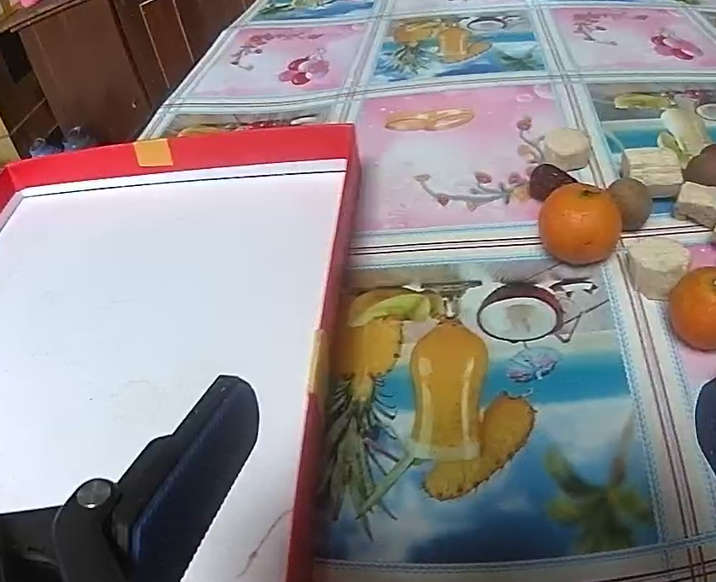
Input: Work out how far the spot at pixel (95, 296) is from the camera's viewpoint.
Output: About 244 mm.
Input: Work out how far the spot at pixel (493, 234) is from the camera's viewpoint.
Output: About 230 mm.
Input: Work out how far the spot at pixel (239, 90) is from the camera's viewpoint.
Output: About 376 mm.
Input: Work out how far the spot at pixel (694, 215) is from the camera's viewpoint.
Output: About 199 mm.
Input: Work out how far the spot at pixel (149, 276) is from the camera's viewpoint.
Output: About 247 mm.
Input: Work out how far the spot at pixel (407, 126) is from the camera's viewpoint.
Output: About 301 mm.
